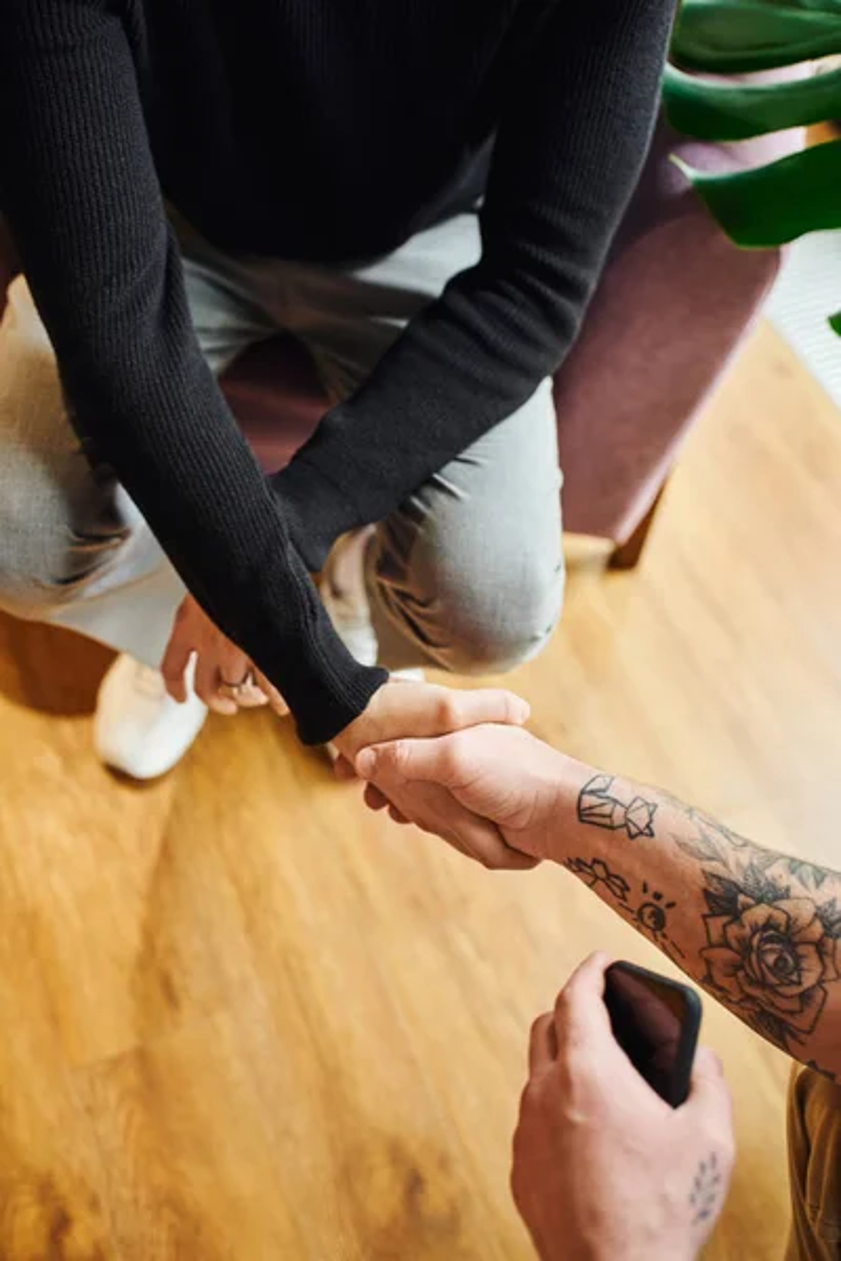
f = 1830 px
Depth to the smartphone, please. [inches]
approx. 41.3 in

